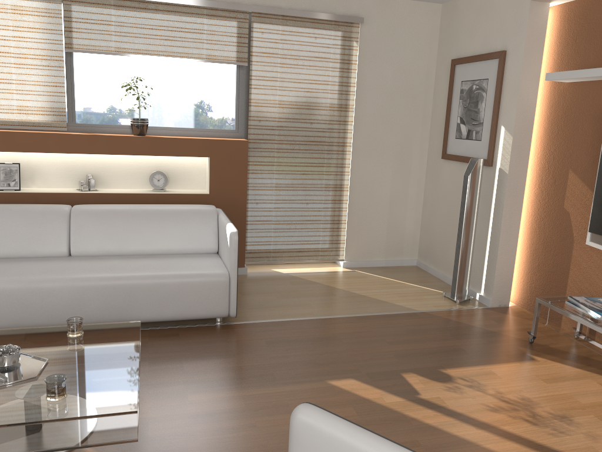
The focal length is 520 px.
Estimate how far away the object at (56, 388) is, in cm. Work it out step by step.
Edge pixels: (55, 374), (55, 401)
True size ≈ 10.5 cm
Apparent size = 401 − 374 = 27 px
Distance = focal length × true size / apparent size = 520 × 10.5 / 27 = 202.2 cm
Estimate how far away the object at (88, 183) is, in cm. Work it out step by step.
Edge pixels: (78, 189), (97, 189)
True size ≈ 15.8 cm
Apparent size = 97 − 78 = 19 px
Distance = focal length × true size / apparent size = 520 × 15.8 / 19 = 432.4 cm
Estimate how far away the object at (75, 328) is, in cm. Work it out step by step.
Edge pixels: (74, 316), (74, 337)
True size ≈ 10.3 cm
Apparent size = 337 − 316 = 21 px
Distance = focal length × true size / apparent size = 520 × 10.3 / 21 = 255.0 cm
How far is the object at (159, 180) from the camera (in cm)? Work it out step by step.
Edge pixels: (158, 170), (158, 190)
True size ≈ 17.4 cm
Apparent size = 190 − 170 = 20 px
Distance = focal length × true size / apparent size = 520 × 17.4 / 20 = 452.4 cm
